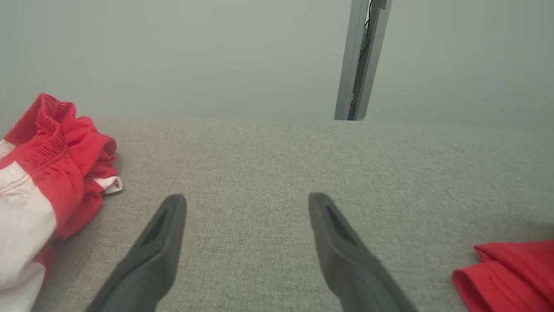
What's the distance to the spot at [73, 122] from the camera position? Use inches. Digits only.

11.0

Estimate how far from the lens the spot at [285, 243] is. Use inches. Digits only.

8.4

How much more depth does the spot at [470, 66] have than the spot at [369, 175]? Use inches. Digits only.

14.0

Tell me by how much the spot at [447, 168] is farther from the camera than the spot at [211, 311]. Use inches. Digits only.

5.4

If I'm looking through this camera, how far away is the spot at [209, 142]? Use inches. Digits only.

13.7

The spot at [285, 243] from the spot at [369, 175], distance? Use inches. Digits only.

4.6

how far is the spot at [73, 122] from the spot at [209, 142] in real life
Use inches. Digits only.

5.4

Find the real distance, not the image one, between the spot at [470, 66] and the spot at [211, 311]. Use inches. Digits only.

27.1

